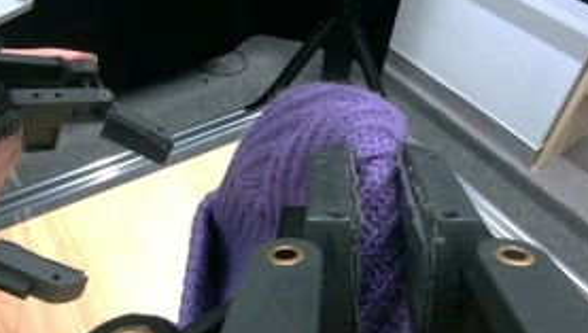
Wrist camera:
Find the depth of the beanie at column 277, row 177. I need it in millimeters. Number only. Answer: 136
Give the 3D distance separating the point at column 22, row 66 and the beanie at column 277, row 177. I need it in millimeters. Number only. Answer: 187
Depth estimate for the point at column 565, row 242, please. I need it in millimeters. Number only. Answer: 1265
